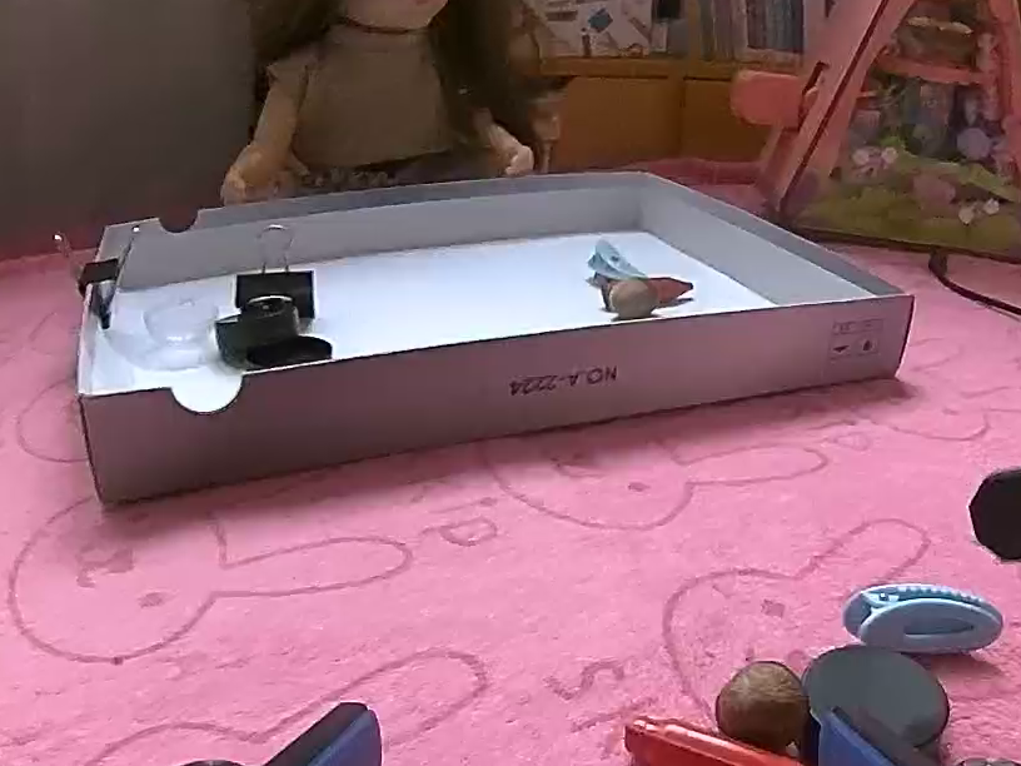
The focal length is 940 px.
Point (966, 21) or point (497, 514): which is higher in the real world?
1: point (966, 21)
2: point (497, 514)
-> 1
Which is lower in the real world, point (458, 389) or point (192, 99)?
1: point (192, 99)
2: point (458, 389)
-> 2
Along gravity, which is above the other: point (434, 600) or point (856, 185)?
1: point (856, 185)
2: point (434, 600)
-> 1
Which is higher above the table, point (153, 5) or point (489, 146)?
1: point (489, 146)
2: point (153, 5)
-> 2
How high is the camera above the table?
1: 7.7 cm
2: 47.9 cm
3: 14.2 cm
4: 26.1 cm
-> 3
